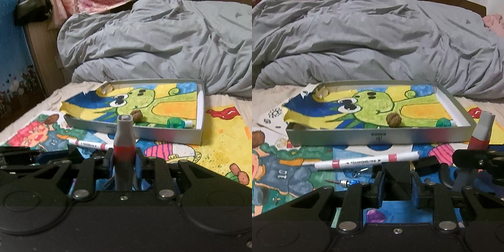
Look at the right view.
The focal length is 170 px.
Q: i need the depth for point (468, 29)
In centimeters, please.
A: 53.2 centimeters, roughly.
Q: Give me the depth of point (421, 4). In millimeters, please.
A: 720 millimeters from the camera.
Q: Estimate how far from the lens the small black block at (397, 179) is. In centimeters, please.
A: Looks like 13.7 centimeters.
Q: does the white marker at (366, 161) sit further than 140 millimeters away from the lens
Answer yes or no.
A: yes
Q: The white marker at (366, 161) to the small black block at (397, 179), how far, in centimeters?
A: About 10.6 centimeters.
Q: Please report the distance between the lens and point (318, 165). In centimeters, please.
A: Close to 24.2 centimeters.
